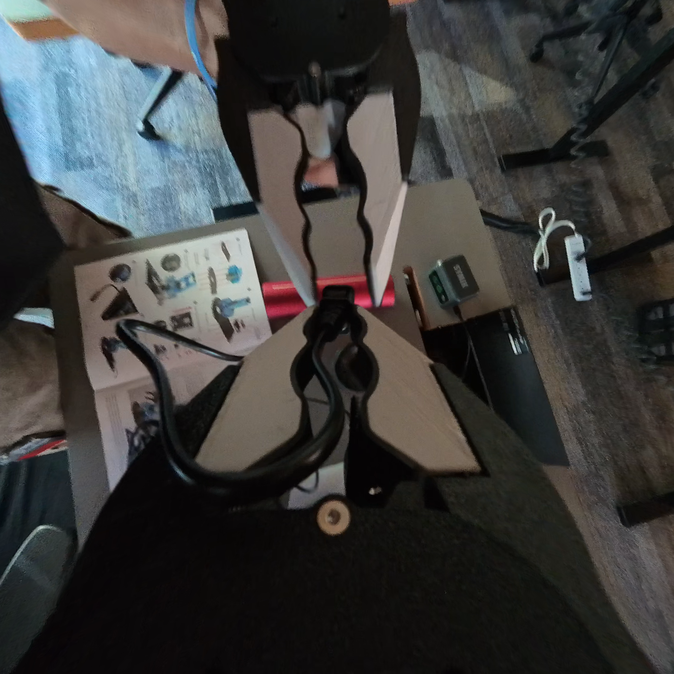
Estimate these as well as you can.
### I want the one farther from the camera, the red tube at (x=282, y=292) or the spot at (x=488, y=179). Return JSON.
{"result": "spot at (x=488, y=179)"}

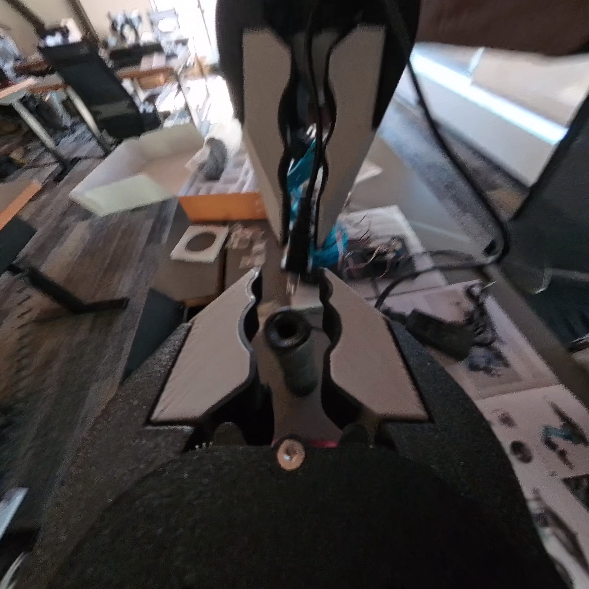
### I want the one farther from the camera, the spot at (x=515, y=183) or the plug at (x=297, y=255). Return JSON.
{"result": "spot at (x=515, y=183)"}

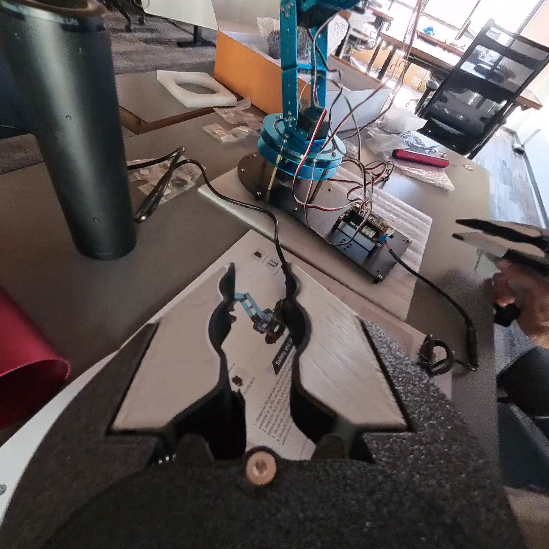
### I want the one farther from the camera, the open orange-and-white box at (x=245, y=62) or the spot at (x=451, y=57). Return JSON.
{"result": "spot at (x=451, y=57)"}

